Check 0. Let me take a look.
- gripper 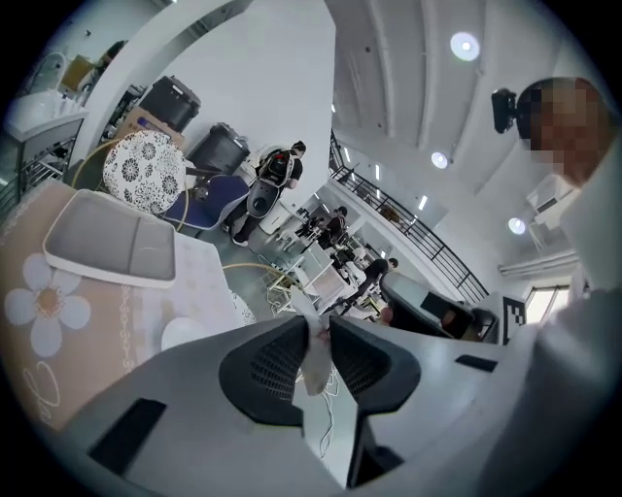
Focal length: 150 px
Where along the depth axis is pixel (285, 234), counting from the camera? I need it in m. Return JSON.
{"result_m": 3.49}
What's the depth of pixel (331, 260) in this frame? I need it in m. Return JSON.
{"result_m": 1.43}
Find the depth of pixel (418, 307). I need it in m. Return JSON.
{"result_m": 0.12}
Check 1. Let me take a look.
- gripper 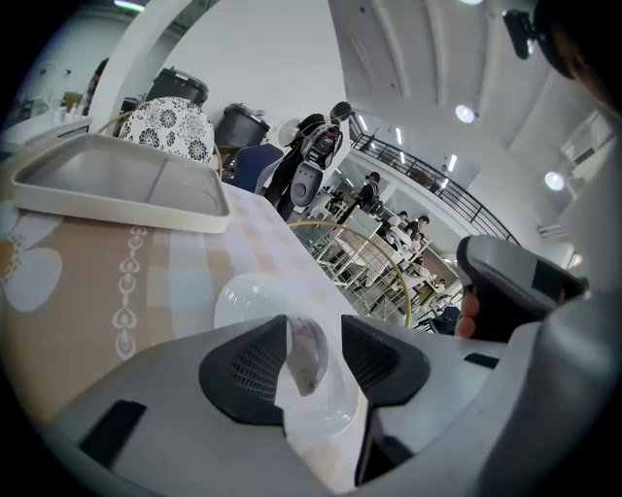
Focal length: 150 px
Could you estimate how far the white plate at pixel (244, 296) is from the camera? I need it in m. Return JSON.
{"result_m": 0.14}
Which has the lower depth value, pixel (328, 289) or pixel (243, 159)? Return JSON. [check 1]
{"result": "pixel (328, 289)"}
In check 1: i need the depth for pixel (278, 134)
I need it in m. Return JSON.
{"result_m": 2.13}
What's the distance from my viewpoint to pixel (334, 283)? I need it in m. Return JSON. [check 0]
{"result_m": 1.68}
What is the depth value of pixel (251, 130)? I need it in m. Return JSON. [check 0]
{"result_m": 1.87}
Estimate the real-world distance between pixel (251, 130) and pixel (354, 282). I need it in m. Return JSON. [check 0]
{"result_m": 2.78}
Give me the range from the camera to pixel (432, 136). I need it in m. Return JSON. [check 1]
{"result_m": 3.65}
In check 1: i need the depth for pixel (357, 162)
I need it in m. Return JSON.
{"result_m": 5.05}
